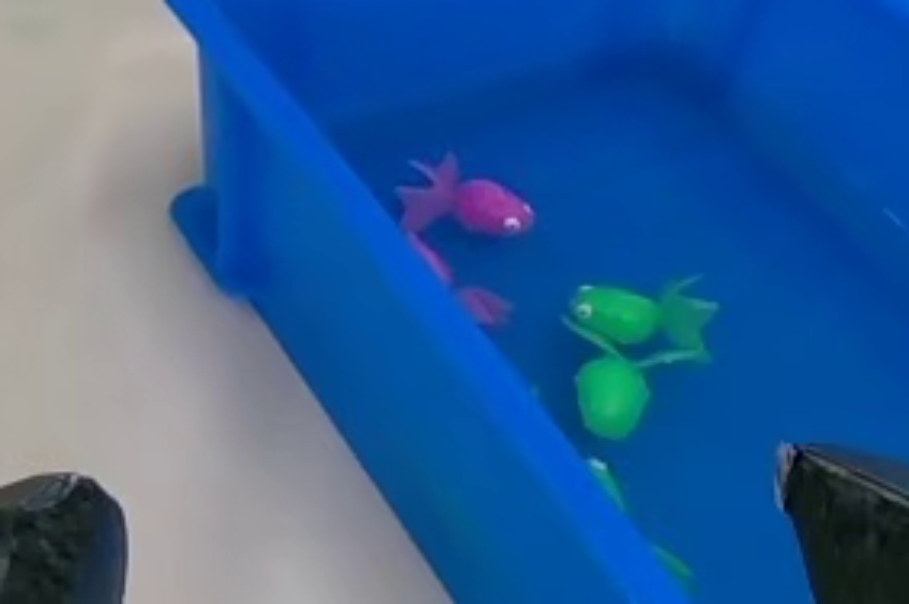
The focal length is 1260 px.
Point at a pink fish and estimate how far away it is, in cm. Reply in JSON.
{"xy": [489, 210], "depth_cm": 36.0}
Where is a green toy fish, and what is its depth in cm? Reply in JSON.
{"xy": [618, 316], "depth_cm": 33.8}
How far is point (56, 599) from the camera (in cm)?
7.4
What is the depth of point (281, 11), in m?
0.33
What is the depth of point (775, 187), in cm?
39.8
